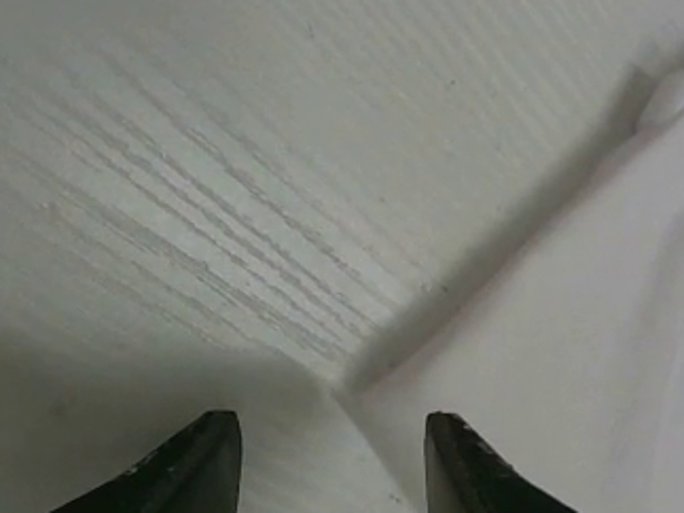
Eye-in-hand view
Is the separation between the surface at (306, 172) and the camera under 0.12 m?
no
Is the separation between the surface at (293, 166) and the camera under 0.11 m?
no
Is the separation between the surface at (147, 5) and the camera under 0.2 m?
yes
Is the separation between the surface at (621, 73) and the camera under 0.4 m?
yes
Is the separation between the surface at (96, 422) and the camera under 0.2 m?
yes
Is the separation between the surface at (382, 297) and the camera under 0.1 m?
no
